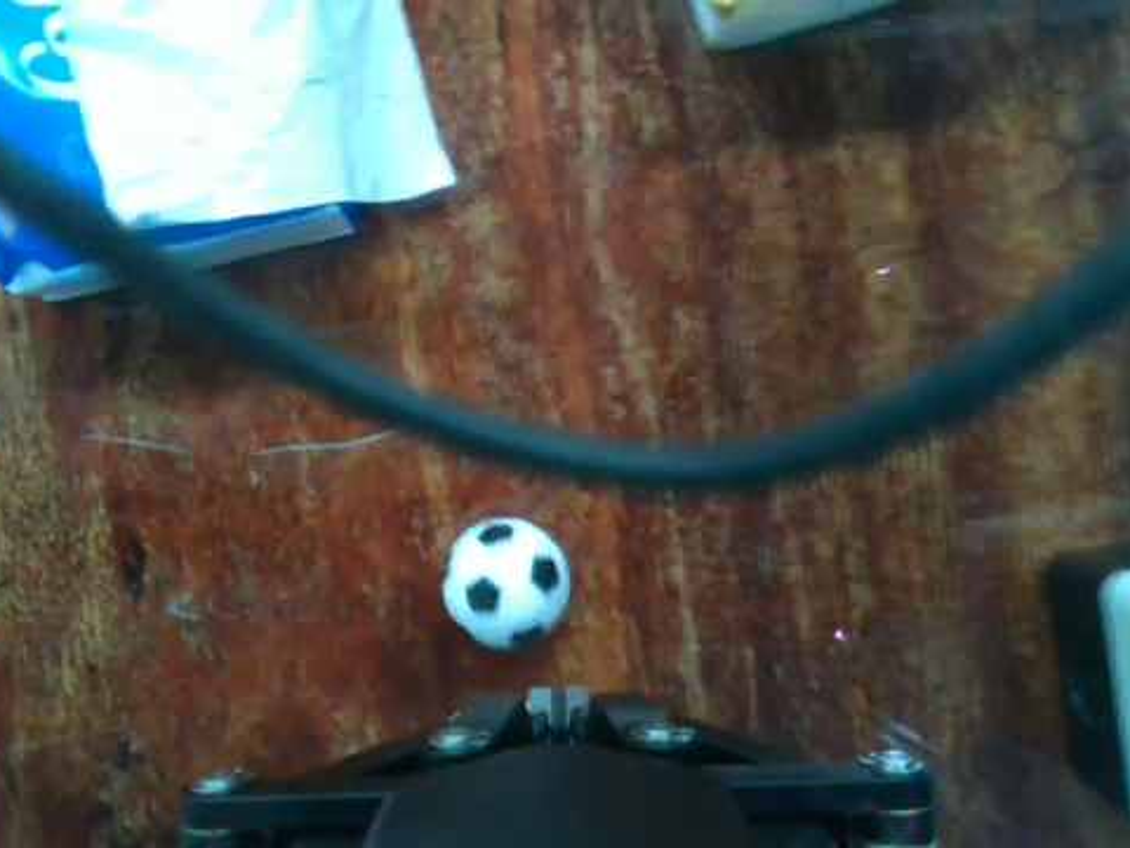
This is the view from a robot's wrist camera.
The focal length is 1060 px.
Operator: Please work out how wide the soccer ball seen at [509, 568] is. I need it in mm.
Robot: 36mm.
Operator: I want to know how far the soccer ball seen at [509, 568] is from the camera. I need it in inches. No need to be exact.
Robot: 12in.
